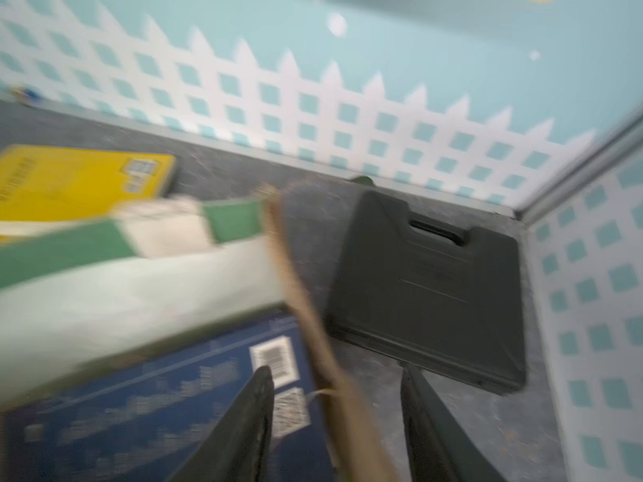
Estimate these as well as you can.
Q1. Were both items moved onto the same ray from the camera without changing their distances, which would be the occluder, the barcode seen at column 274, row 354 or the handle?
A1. the barcode

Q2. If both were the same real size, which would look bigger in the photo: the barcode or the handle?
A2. the barcode

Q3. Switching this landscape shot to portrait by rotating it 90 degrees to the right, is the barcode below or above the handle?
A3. above

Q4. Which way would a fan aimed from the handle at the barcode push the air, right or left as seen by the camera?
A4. left

